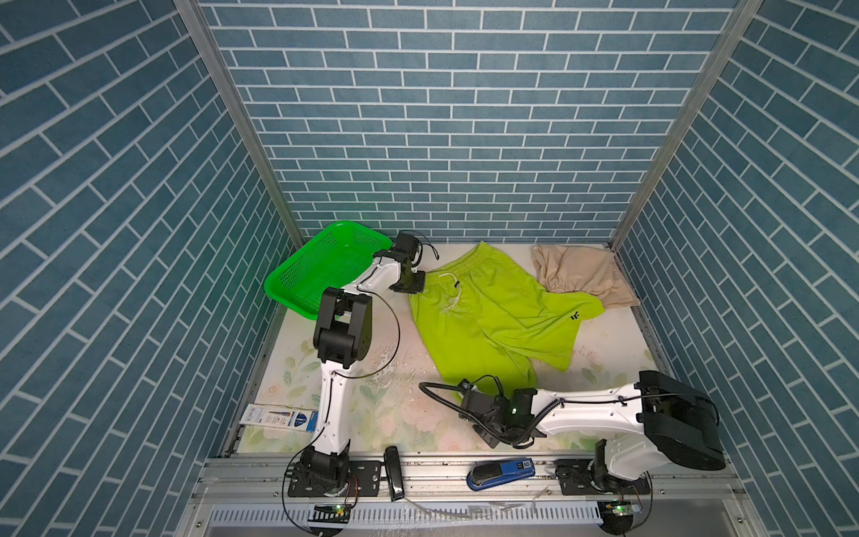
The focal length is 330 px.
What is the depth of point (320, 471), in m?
0.668
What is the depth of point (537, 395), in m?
0.582
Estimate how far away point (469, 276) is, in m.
1.124
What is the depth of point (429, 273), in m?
1.146
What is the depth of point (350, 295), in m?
0.631
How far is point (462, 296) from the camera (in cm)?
105.9
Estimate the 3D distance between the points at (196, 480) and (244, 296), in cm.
44.5
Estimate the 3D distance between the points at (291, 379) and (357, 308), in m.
0.476
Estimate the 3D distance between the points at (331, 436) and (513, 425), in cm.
35.2
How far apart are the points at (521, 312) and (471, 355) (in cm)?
22.9
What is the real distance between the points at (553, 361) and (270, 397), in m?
0.777
